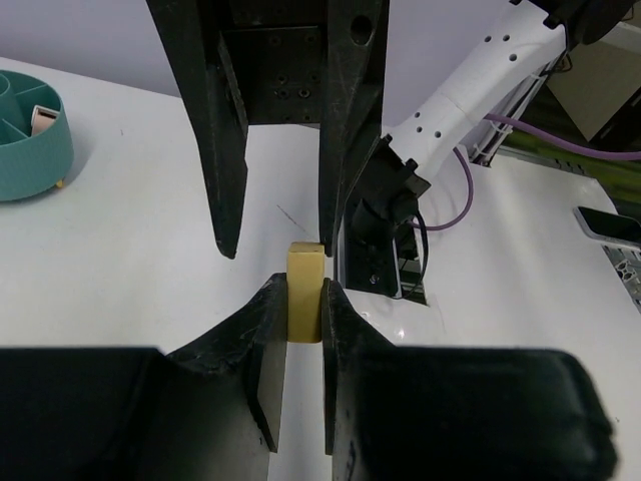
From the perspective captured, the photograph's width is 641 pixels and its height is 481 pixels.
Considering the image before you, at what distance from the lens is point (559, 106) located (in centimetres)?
319.2

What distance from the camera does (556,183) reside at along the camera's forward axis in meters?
0.821

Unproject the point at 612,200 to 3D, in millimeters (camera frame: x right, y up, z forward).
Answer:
(638, 95, 849)

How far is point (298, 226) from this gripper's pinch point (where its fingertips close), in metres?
0.411

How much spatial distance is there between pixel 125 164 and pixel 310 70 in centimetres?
46.3

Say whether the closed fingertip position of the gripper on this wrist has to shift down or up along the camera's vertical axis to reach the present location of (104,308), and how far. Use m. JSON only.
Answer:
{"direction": "down", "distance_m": 0.051}

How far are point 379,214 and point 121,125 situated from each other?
419mm

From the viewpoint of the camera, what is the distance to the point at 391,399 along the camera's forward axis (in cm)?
3.2

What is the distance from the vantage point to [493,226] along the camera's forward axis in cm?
67.4

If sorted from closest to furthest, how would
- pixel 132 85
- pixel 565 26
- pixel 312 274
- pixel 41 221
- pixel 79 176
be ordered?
pixel 312 274 < pixel 565 26 < pixel 41 221 < pixel 79 176 < pixel 132 85

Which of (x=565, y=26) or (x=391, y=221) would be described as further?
(x=391, y=221)

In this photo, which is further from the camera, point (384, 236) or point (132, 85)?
point (132, 85)

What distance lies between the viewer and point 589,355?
544 mm

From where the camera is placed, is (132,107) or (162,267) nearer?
(162,267)

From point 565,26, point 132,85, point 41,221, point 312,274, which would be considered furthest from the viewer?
point 132,85

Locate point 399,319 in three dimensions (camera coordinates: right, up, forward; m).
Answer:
(0.100, -0.095, 0.499)

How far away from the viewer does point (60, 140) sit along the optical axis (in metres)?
0.451

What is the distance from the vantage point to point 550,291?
607mm

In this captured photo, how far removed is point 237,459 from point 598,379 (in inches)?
24.04

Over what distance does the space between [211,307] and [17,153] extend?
10.31 inches

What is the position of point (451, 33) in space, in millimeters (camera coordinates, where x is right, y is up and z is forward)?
(212, 342, 634)

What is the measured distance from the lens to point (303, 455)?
1.226ft

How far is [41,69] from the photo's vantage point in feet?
2.078

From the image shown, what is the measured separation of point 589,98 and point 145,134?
335.8cm

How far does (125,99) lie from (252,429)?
27.56 inches

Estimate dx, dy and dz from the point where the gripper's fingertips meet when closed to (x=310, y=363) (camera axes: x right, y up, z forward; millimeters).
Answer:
(-4, -115, 285)

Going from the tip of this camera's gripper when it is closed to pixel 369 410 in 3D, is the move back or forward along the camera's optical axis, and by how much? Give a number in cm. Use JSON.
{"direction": "back", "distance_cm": 11.6}
